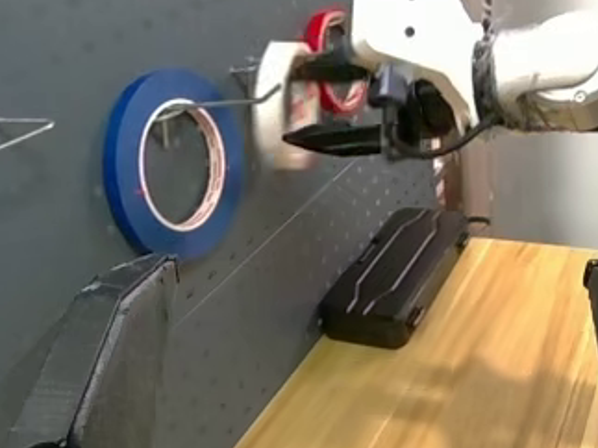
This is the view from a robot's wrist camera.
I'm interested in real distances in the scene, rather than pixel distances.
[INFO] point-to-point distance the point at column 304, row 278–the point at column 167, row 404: 18.2 centimetres
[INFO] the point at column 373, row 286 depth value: 64.1 centimetres
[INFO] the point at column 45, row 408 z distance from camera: 8.5 centimetres
